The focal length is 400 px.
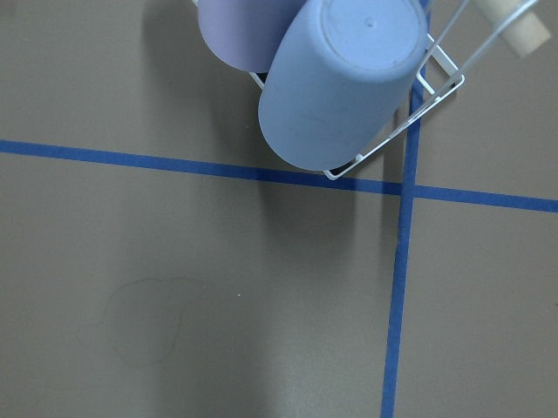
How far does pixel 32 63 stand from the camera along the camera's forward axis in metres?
0.334

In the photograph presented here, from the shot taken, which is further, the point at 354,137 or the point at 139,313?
the point at 139,313

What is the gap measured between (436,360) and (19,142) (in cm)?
38.0

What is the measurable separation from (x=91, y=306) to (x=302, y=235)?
0.179m

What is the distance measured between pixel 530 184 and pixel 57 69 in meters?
0.399

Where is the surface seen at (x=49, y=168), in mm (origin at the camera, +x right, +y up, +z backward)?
(-188, 32, -329)

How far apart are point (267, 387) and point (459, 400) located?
0.498 feet

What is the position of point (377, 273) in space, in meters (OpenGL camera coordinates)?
(0.079, -0.053, -0.323)

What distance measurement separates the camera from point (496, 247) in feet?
1.050

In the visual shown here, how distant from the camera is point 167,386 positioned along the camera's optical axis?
0.320m

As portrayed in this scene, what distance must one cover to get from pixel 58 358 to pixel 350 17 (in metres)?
0.328

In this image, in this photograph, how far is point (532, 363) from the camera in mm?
316

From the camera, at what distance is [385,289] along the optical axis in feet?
1.058

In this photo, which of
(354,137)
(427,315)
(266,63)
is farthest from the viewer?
(427,315)

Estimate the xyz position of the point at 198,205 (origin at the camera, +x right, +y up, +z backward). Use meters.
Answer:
(-0.066, 0.002, -0.326)

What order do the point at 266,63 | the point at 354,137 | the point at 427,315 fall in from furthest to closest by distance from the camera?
the point at 427,315 > the point at 266,63 > the point at 354,137

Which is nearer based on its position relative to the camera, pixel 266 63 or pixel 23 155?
pixel 266 63

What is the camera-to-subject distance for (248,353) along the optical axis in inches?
12.63

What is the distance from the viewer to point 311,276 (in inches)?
12.72

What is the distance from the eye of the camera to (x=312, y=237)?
325 millimetres

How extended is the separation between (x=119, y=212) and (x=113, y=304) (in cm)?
7.5

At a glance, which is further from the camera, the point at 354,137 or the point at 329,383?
the point at 329,383

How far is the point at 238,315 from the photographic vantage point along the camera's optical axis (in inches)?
12.68
